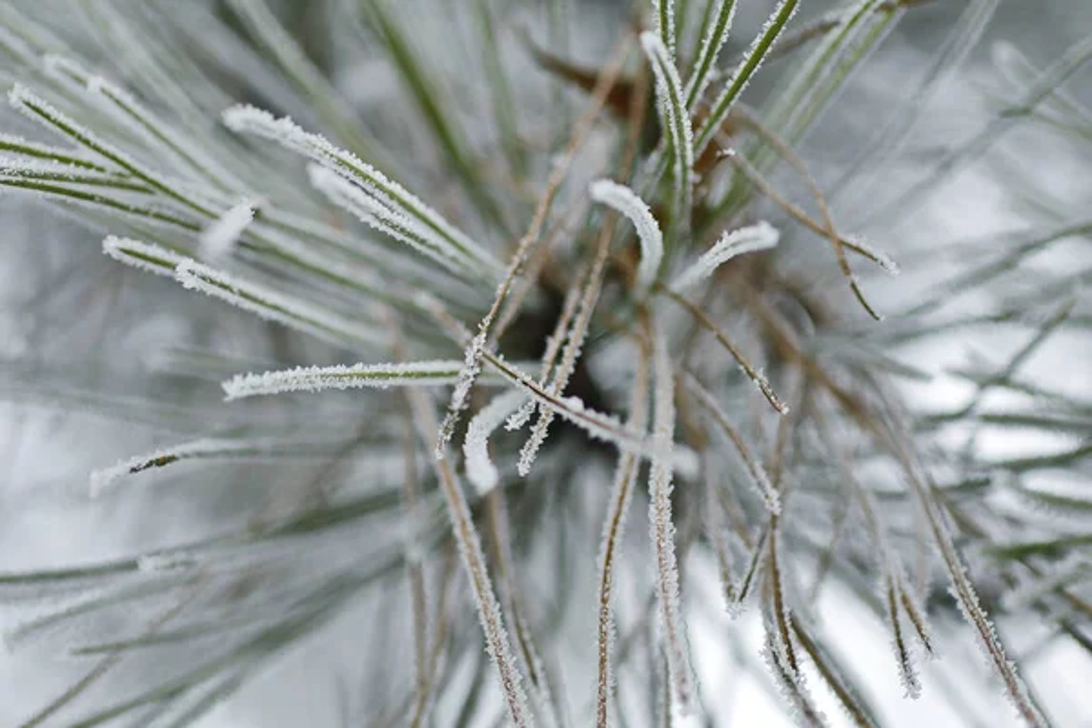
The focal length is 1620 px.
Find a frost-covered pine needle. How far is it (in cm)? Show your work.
Location: (667, 528)
Edge pixels: (656, 328), (677, 710)
Span in pixels = √((677 - 656)² + (710 - 328)²) = 383 px
Real span ≈ 4.5 cm
Depth = focal length × real span / span in pixels = 1620 × 4.5 / 383 = 19.0 cm
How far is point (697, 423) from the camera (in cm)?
25.1
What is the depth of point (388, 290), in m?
0.247
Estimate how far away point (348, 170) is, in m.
0.191
